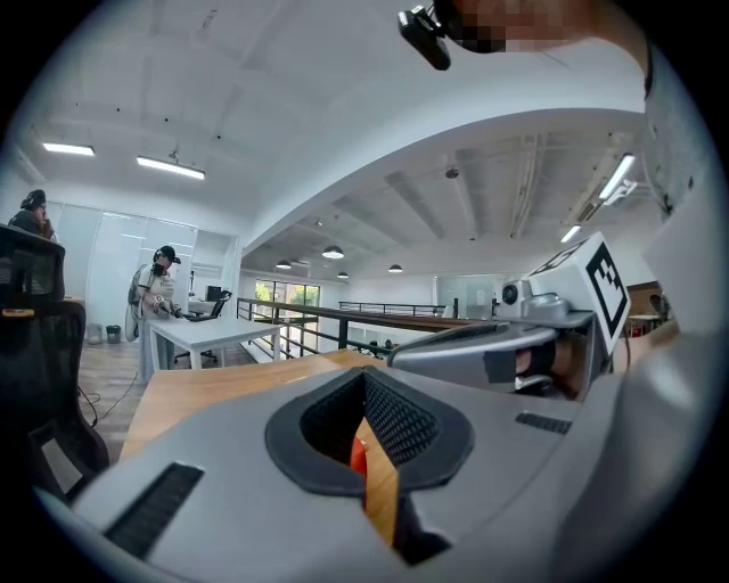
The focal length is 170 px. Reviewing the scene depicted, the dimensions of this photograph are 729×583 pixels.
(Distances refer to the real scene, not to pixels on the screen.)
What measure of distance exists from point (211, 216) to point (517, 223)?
7.641 metres

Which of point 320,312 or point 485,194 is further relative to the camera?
point 485,194

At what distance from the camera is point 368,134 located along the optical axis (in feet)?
4.011

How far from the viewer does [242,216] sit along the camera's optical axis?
10.534ft

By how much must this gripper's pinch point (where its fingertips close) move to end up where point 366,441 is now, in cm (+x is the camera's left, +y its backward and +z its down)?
(0.0, -20.0, 30.2)

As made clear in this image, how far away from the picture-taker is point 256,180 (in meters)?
3.040

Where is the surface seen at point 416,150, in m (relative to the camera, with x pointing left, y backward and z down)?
(-0.380, -1.005, -0.955)

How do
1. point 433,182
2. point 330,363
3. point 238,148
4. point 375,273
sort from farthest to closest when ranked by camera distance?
point 375,273 → point 433,182 → point 238,148 → point 330,363

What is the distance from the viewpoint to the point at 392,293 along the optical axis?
667.7 cm

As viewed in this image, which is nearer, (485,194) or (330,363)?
(330,363)

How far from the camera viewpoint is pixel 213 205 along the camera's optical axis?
8.959 feet

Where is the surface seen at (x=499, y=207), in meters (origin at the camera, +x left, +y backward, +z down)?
(-3.572, -3.562, -2.028)

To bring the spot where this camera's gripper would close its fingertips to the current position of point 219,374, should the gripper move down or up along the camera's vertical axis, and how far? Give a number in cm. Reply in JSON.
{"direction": "down", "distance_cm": 29.7}

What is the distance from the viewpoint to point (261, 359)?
83.70 inches

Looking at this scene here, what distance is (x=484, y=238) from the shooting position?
16.798 ft

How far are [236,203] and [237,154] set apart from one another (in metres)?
1.126

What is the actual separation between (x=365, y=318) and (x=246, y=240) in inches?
139.66

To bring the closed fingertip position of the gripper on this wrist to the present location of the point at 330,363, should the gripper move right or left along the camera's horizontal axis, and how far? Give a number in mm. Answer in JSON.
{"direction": "left", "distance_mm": 165}

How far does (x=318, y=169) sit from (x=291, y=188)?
64.2 centimetres

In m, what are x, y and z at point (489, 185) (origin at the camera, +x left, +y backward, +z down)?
(-2.707, -2.873, -2.151)

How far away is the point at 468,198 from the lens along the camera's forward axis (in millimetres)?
3454

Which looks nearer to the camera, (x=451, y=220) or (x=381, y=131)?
(x=381, y=131)

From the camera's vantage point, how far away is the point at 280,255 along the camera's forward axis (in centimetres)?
592.1

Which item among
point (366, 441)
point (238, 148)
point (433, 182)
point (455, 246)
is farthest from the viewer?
point (455, 246)

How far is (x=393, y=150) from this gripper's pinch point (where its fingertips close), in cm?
139.9

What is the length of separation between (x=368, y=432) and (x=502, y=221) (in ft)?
19.948

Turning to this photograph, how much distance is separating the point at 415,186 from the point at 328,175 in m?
2.493
